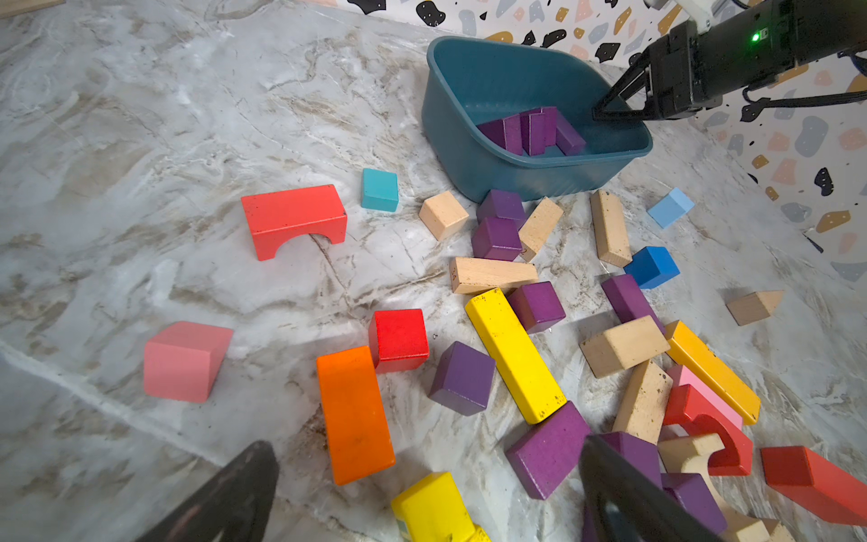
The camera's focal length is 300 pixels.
With respect to the gripper tips, the lateral displacement of the yellow bar @ (537,394) is 2.8 inches to the right.
The approach depth from the fingertips to the purple bar @ (627,300) is about 6.7 inches.
For the fingers to line up with the teal storage bin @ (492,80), the hand should shift 2.9 inches to the right.
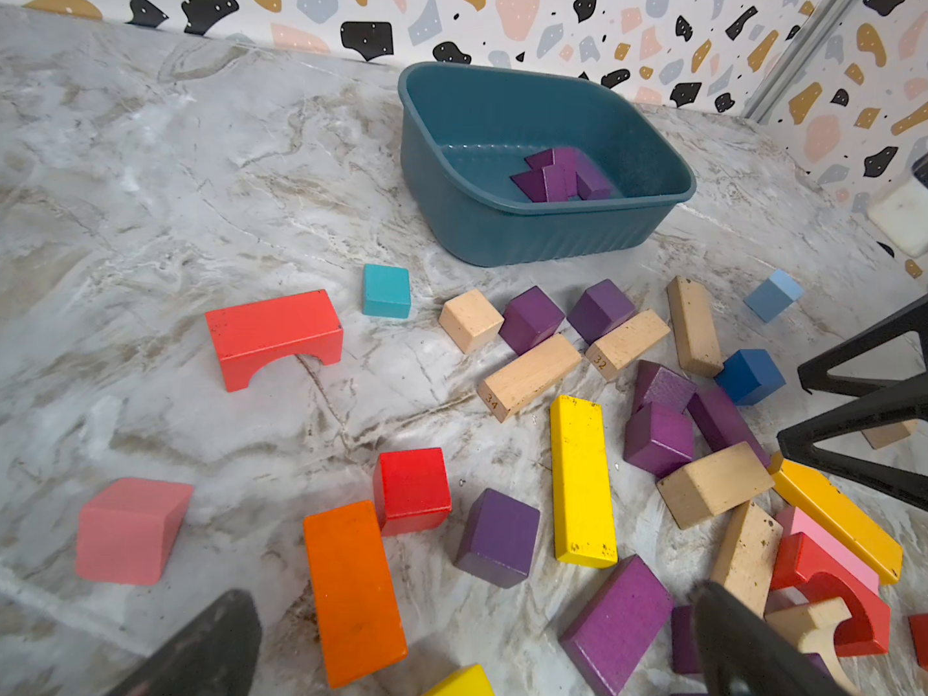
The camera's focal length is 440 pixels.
With respect to the gripper tips, the lateral displacement of the orange block @ (351,582) is 1.9 inches to the left.
The approach depth from the fingertips to the teal storage bin @ (485,118) is about 15.0 inches.
For the fingers to line up with the teal storage bin @ (485,118), the hand should shift 0.3 inches to the right.
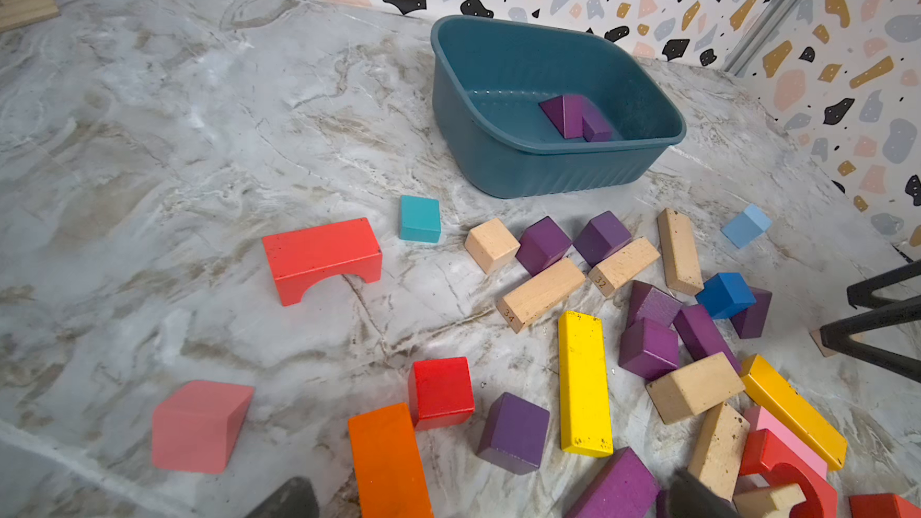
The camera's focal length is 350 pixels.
With respect to the gripper tips, the lateral displacement of the bright blue wooden cube @ (419,209) is 2.1 inches to the left.
The approach depth from the fingertips to the bright blue wooden cube @ (419,209) is about 7.4 inches.
For the fingers to line up with the teal storage bin @ (506,66), the hand should shift 0.5 inches to the right.
